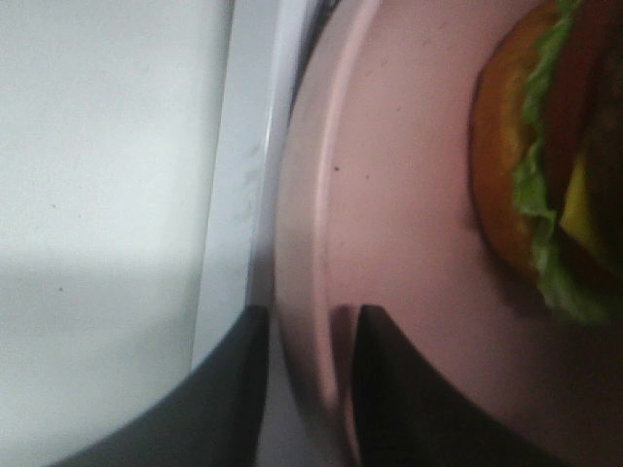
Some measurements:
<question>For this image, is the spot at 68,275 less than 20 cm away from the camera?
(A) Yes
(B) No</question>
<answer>A</answer>
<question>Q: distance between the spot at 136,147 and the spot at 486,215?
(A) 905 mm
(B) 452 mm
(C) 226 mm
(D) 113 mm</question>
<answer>D</answer>
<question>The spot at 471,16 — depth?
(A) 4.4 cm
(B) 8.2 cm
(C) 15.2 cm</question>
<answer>C</answer>
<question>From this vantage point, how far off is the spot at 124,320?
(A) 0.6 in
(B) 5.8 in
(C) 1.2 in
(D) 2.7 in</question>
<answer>B</answer>
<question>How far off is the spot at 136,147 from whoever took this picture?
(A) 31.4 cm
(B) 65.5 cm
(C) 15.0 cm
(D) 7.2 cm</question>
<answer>C</answer>
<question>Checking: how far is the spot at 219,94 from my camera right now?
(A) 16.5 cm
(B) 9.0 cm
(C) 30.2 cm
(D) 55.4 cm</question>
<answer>A</answer>
